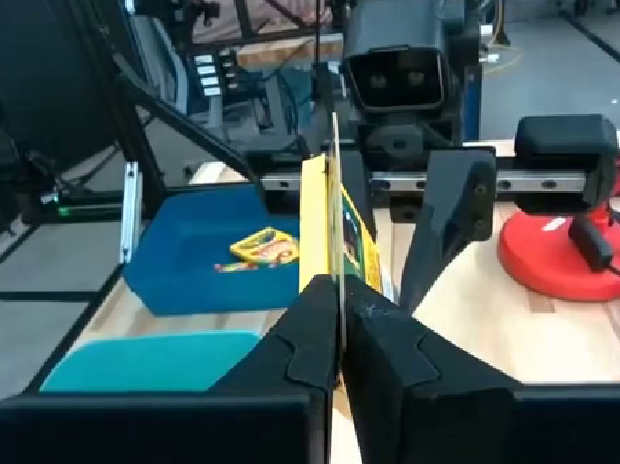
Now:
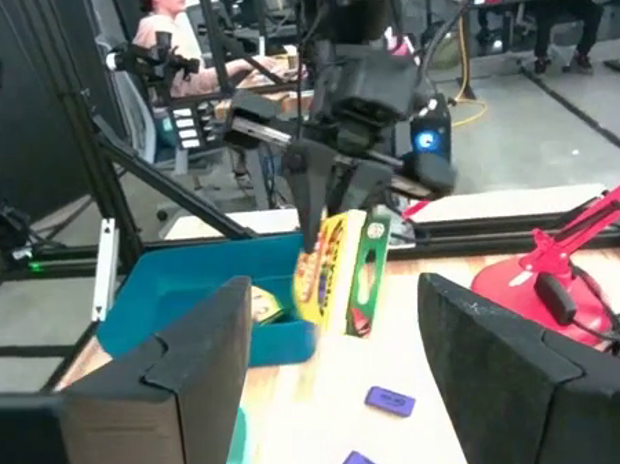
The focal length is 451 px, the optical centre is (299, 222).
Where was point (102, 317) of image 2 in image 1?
[128, 260]
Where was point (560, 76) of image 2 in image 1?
[603, 19]
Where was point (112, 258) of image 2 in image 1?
[136, 201]
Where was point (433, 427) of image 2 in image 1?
hidden
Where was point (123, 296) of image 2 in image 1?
[147, 240]
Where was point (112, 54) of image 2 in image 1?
out of view
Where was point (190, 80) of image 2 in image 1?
[211, 25]
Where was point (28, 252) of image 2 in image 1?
[55, 197]
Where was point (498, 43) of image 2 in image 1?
out of view
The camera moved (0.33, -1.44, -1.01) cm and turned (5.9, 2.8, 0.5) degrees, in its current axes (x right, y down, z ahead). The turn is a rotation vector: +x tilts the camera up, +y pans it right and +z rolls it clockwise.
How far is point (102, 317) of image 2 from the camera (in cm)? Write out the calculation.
Same point in image 1: (128, 260)
Lens distortion: small
Corrected for the turn = (128, 260) rotated by (-5.9, -2.8, -0.5) degrees = (100, 310)
Shift in y = 310 - 317 = -7 px, too small to triangulate
Depth: about 64.0 cm
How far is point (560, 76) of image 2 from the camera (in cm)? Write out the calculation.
Same point in image 1: (603, 19)
Lens distortion: small
Corrected for the turn = (603, 19) rotated by (-5.9, -2.8, -0.5) degrees = (560, 75)
Shift in y = 75 - 76 = -1 px, too small to triangulate
Depth: about 438.8 cm
